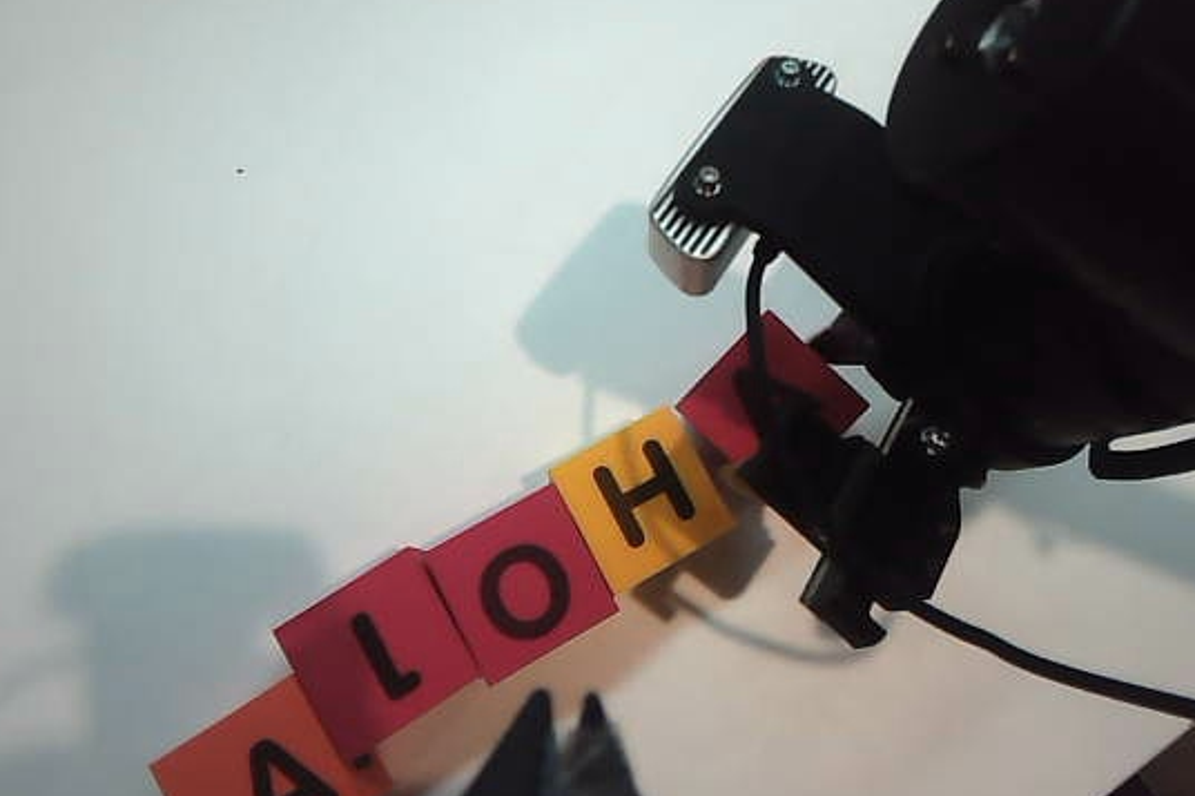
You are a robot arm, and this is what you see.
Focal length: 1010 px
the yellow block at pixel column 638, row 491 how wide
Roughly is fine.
Around 5 cm
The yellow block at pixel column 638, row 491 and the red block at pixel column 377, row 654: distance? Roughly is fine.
Around 10 cm
